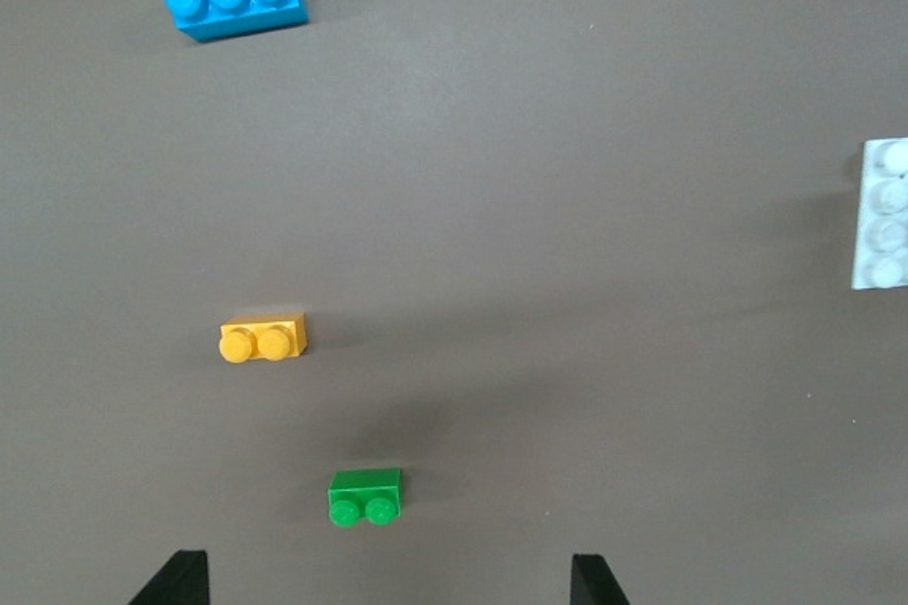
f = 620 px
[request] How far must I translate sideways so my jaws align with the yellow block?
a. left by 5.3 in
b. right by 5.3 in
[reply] a
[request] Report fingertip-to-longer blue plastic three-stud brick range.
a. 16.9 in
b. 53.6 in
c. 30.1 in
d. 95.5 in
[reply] a
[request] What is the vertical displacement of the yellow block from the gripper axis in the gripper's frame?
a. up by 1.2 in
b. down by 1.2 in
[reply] a
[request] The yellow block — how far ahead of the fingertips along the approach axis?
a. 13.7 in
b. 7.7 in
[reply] a
